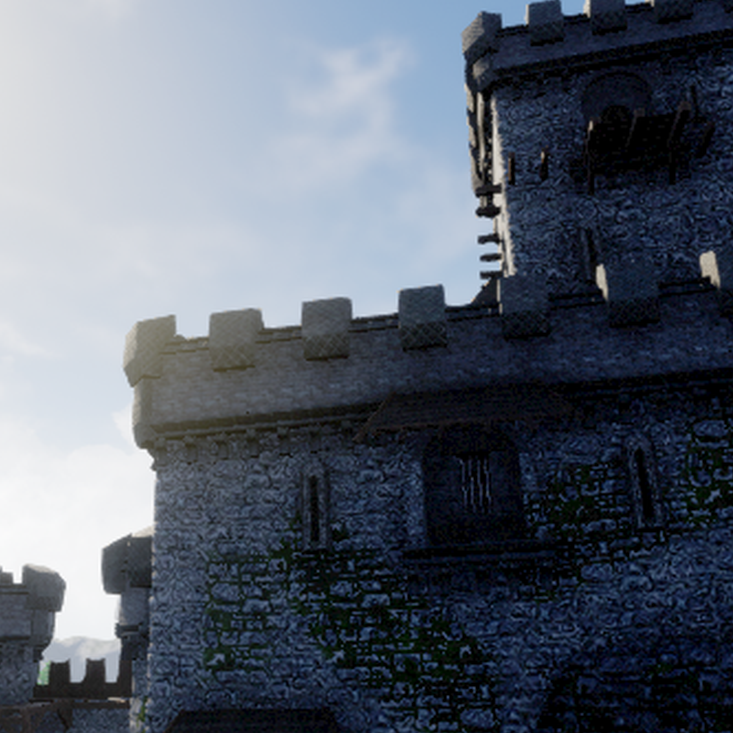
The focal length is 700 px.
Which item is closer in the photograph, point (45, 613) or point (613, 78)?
point (613, 78)

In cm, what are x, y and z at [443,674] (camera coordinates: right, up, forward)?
(207, -837, 1837)

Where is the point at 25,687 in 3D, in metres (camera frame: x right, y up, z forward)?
(-17.08, -16.14, 33.93)

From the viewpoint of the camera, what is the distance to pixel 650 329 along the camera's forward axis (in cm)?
2027

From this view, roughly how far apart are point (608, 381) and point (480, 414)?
12.4 feet

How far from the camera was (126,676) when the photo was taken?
35509 millimetres

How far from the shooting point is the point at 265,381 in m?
21.9

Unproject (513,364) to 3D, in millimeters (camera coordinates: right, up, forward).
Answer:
(4297, -15, 20655)

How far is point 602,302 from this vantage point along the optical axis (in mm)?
20735

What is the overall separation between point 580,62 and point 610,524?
20.6 m

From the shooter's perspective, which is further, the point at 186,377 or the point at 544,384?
the point at 186,377

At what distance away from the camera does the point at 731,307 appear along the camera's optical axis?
64.8 ft

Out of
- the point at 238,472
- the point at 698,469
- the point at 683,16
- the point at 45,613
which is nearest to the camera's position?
the point at 698,469

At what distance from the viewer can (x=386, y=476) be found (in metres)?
20.6

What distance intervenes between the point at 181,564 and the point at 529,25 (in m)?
25.8

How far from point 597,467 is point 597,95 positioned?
1806cm

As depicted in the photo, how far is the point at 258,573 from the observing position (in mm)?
20254

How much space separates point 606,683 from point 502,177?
2023 cm

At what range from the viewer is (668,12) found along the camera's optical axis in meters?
30.1

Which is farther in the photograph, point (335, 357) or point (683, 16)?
point (683, 16)

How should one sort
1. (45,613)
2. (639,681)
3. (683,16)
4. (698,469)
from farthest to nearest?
1. (45,613)
2. (683,16)
3. (698,469)
4. (639,681)

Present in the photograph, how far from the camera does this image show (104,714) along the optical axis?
34.1 meters

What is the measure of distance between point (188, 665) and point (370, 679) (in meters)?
5.38
